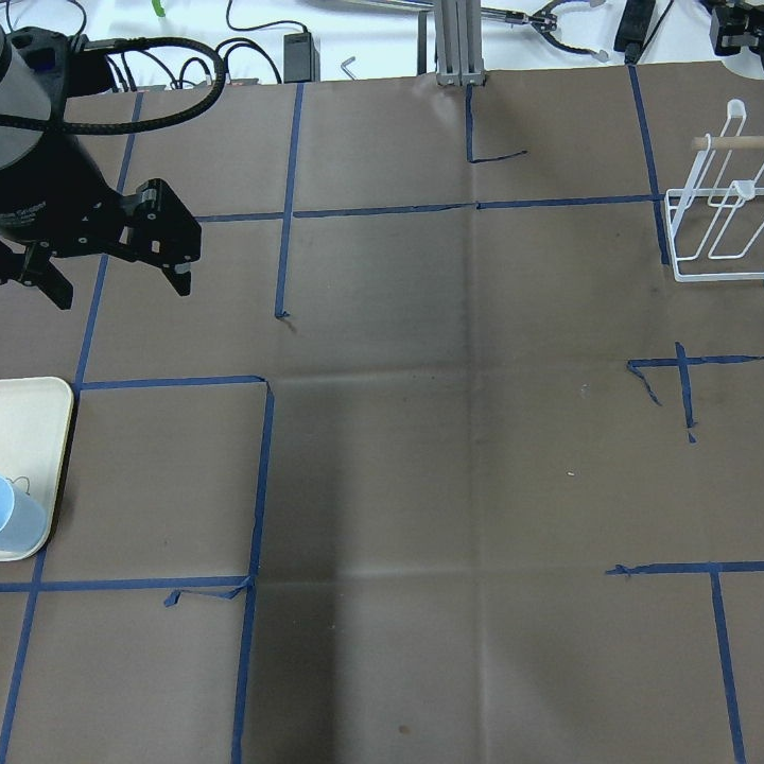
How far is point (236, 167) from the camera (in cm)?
103.4
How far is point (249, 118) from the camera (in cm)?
107.2
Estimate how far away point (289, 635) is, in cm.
77.1
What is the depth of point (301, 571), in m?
0.797
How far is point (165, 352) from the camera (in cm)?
91.4
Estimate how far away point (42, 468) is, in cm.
86.1
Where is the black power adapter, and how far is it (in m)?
(300, 56), 1.210 m
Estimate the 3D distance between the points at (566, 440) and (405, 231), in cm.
35.0
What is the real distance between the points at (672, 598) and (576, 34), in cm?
90.9
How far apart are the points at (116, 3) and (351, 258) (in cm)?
76.3
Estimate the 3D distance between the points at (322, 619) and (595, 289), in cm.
49.9
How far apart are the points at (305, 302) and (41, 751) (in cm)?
55.5
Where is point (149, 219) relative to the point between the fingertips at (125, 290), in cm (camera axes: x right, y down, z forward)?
5.5, -3.5, -8.8
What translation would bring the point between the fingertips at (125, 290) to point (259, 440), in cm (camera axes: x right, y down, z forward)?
2.5, 14.0, 29.2
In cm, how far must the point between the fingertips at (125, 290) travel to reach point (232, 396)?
33.2
